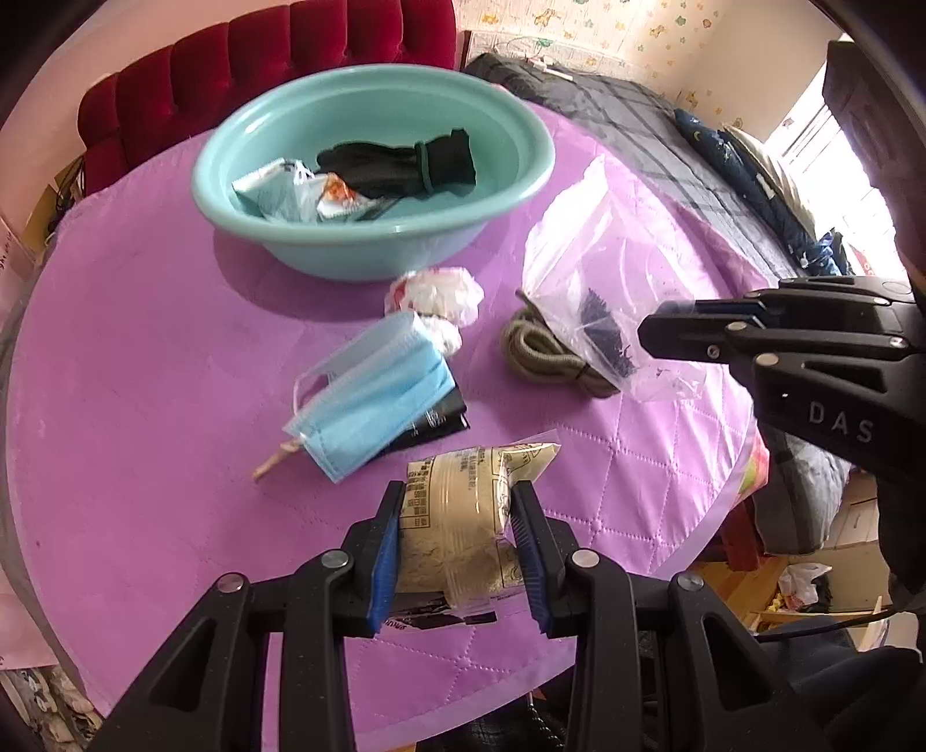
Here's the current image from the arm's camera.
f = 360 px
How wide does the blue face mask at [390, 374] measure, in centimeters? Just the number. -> 5.6
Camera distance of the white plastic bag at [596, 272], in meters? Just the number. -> 0.142
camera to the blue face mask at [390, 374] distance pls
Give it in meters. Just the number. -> 0.182
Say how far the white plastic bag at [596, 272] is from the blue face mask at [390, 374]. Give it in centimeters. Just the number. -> 11.3
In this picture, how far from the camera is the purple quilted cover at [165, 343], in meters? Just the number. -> 0.210
